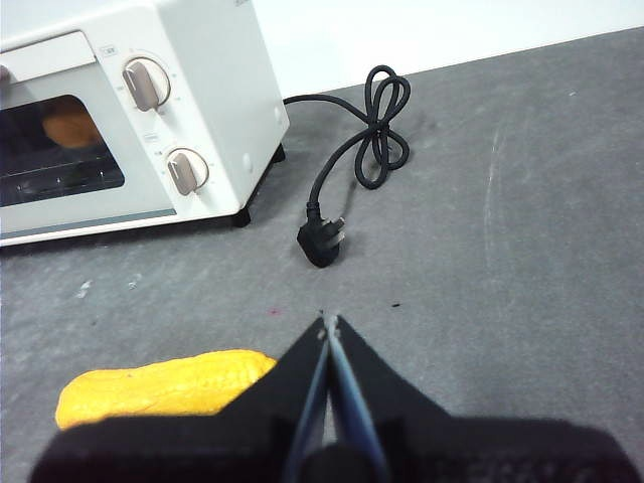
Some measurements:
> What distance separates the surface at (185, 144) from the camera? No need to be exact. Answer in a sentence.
The surface at (185, 144) is at a depth of 38 cm.
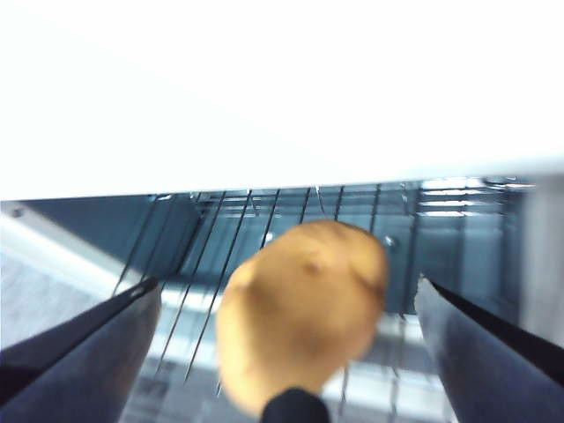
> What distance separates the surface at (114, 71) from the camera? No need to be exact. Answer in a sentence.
The surface at (114, 71) is at a depth of 11 cm.
